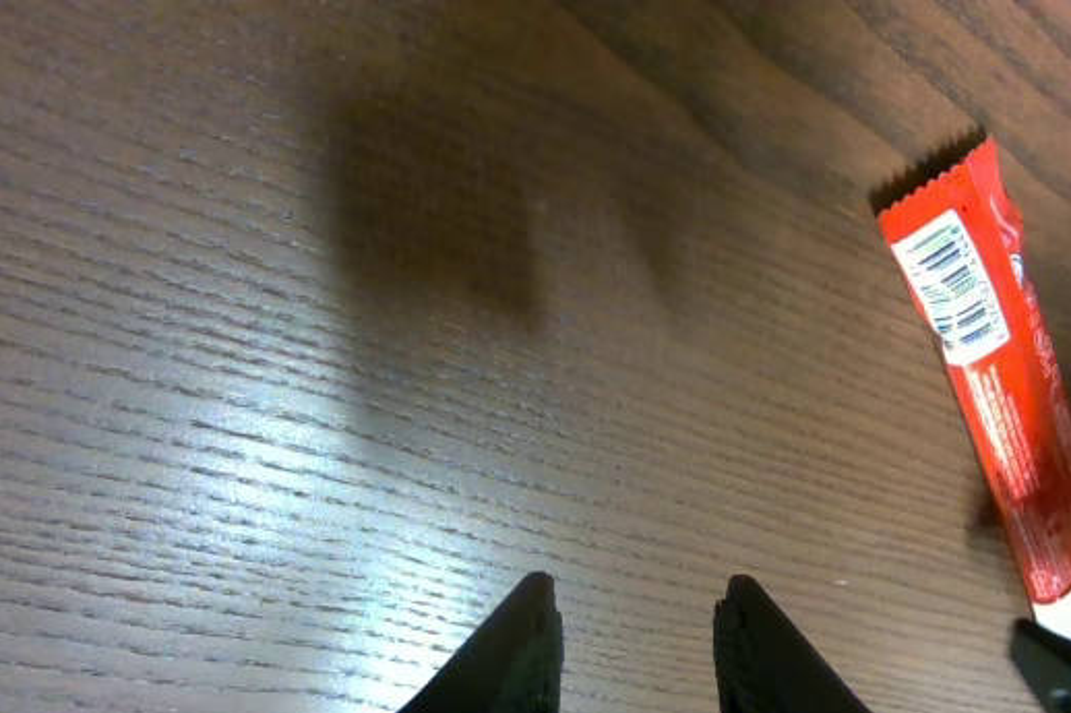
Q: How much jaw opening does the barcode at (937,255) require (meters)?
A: Roughly 0.016 meters.
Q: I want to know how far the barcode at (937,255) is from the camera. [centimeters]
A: The camera is 14.7 centimeters from the barcode at (937,255).
